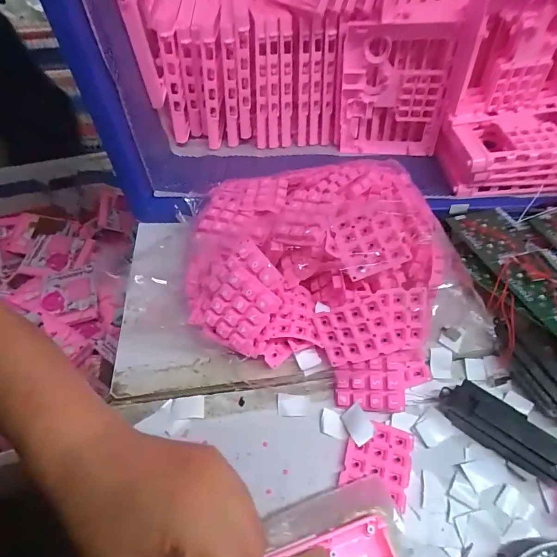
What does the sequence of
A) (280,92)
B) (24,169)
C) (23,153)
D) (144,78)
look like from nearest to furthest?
(144,78), (280,92), (24,169), (23,153)

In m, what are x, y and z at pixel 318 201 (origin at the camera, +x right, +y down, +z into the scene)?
(0.037, -0.070, 0.334)

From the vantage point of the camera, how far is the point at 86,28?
32.8cm

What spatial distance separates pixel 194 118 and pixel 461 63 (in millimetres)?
365

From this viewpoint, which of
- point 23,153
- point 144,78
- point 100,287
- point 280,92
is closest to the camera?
point 144,78

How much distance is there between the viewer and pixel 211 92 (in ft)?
1.621

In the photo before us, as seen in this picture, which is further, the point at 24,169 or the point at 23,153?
the point at 23,153

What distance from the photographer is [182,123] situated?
1.783 ft

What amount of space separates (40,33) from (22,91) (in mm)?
750

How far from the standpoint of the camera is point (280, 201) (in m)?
0.349

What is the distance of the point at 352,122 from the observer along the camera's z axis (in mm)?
515

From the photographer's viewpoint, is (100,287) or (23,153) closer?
(100,287)

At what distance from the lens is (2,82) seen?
124.7cm

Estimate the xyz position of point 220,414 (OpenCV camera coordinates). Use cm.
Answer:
(-5.2, 12.2, 32.9)

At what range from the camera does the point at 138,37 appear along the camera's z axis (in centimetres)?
40.7

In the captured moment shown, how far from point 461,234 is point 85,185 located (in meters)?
1.057

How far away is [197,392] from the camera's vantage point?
33.5 cm

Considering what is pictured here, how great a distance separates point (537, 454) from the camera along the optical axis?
0.895 ft

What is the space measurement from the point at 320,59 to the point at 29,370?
18.25 inches

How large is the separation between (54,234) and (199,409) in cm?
92.6

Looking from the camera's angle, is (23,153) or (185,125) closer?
(185,125)

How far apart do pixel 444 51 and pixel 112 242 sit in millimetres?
966

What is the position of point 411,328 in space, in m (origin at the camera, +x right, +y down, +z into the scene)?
(0.112, 0.042, 0.309)
